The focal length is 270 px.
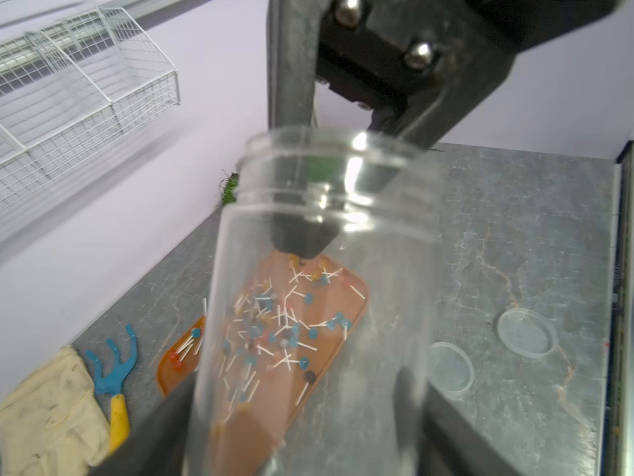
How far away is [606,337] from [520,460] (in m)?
0.17

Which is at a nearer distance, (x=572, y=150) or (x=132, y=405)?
(x=132, y=405)

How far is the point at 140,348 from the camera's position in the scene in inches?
17.17

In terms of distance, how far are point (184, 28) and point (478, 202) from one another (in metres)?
0.65

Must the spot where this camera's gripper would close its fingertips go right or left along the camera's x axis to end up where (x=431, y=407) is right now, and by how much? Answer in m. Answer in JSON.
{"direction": "right", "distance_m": 0.039}

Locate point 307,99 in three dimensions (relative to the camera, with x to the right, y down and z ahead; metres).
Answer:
(-0.003, -0.035, 0.071)

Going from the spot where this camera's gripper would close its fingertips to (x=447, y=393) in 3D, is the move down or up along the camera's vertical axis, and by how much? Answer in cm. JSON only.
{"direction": "down", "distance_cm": 11.7}

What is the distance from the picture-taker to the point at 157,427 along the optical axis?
6.5 centimetres

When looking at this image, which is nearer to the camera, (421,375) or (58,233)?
(421,375)

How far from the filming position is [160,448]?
0.06m

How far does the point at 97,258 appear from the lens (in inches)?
19.85

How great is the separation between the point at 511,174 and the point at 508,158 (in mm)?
54

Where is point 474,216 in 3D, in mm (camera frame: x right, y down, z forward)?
(270, -35, 484)

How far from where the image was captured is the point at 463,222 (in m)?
0.48

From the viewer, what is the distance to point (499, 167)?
55.4cm

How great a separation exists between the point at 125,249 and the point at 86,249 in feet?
0.22

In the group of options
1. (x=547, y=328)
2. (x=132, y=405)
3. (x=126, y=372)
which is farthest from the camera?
(x=126, y=372)

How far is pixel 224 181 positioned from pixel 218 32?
0.31 m

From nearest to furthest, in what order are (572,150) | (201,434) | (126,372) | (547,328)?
(201,434)
(547,328)
(126,372)
(572,150)

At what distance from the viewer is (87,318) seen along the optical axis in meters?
0.52

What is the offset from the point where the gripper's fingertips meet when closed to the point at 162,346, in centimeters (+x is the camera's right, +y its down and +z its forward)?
(-25.3, 12.0, 33.5)

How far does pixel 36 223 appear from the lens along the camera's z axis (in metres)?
0.42

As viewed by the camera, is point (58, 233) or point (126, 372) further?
point (58, 233)

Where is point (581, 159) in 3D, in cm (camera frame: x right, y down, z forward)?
(48.4, -13.6, 52.8)

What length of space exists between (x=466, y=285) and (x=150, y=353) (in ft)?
1.66

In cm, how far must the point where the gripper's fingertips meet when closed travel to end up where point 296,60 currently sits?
9.6

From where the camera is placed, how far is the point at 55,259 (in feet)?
1.49
